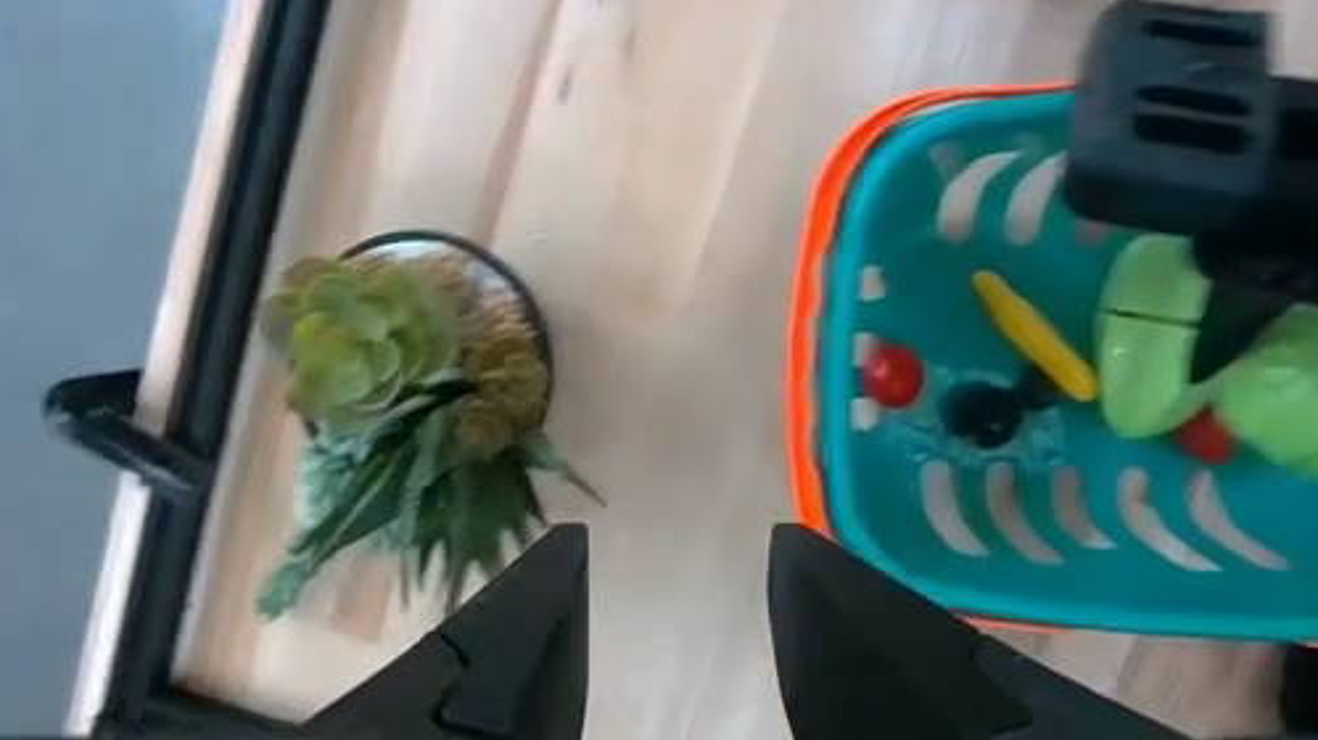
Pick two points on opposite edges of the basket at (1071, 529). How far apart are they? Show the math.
Physical size ~ 19.9 cm
Edges: (817, 198), (1303, 641)
Size in pixels = sqrt((1303 - 817)**2 + (641 - 198)**2) = 658 px
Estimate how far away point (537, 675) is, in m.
0.067
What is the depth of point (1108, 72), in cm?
18.0
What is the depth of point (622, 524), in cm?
37.7
